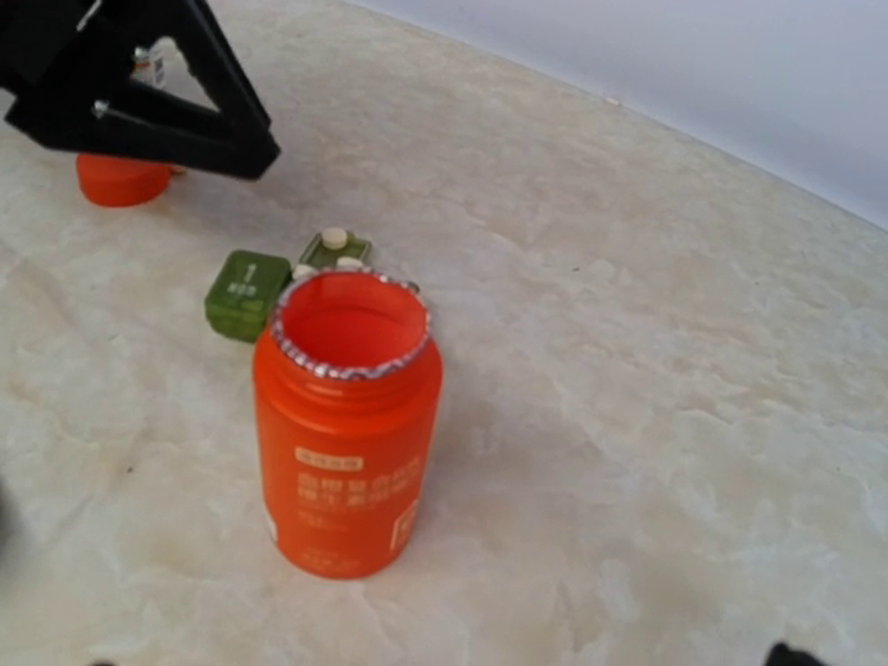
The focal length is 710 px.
Q1. First claim: the orange bottle located at (365, 391) is closer to the camera than the white pill located at (335, 239). Second claim: the white pill located at (335, 239) is closer to the camera than the orange bottle located at (365, 391). Which should be accepted, the first claim or the second claim?
A1. the first claim

Q2. If the arm drove the camera straight at either of the orange bottle located at (365, 391) or the white pill located at (335, 239) at the same speed, which would leave more time to stop before impact?
A2. the white pill

Q3. Once the picture is rotated 180 degrees, which would have the smaller top-origin y pixel value, the white pill located at (335, 239) or the orange bottle located at (365, 391)?
A3. the orange bottle

